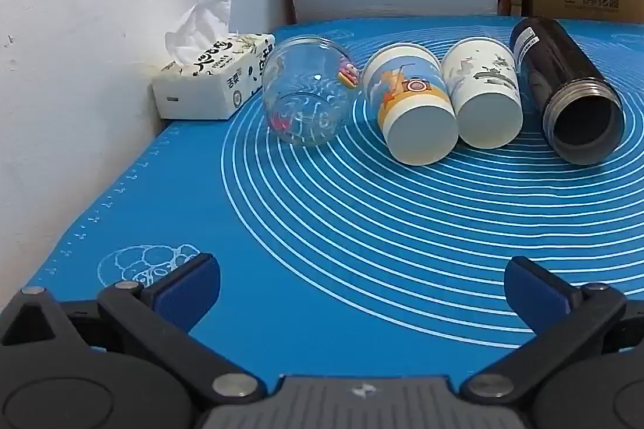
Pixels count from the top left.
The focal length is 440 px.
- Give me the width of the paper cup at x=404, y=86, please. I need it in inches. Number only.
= 2.0
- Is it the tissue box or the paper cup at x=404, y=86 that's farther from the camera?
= tissue box
